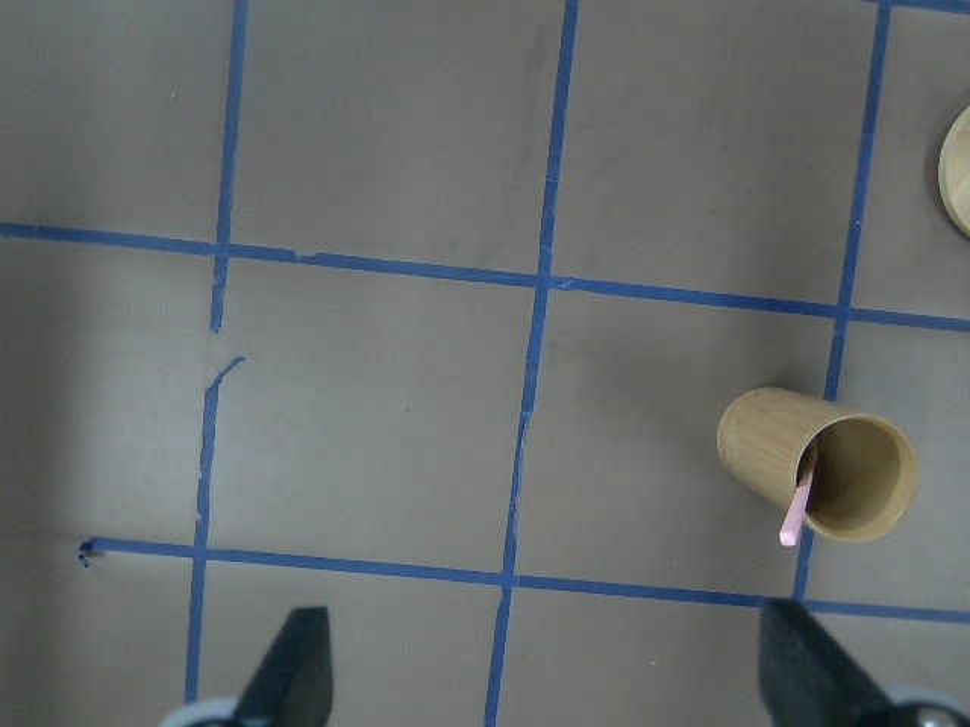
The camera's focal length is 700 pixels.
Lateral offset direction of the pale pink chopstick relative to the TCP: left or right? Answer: right
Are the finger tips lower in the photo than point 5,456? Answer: yes
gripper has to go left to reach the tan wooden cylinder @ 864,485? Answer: no
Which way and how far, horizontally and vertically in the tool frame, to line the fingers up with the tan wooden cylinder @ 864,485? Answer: 23.9 cm to the right, 5.8 cm down
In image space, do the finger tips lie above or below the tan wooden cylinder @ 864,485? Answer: below
